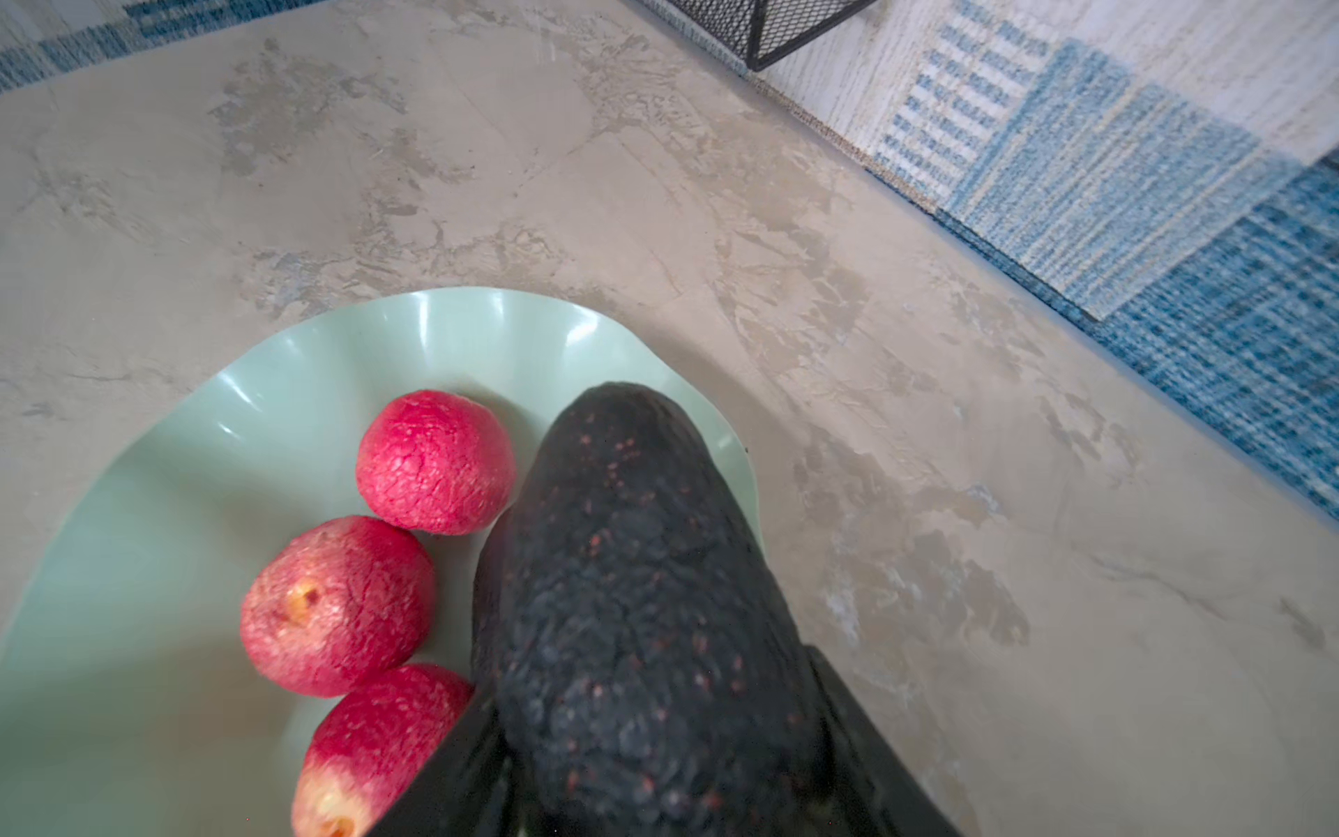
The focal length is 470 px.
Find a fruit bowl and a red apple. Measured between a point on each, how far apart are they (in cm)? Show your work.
Fruit bowl: at (150, 739), depth ~ 14.2 cm
Red apple: at (341, 600), depth ~ 15.1 cm
Gap across the image ~ 6.3 cm
Depth gap = 15.1 - 14.2 = 0.9 cm
Straight-line distance = sqrt(gap across the image**2 + depth gap**2) = sqrt(6.3**2 + 0.9**2) = 6.4 cm
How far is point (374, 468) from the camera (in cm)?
17.4
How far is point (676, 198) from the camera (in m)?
0.329
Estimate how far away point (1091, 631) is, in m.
0.227
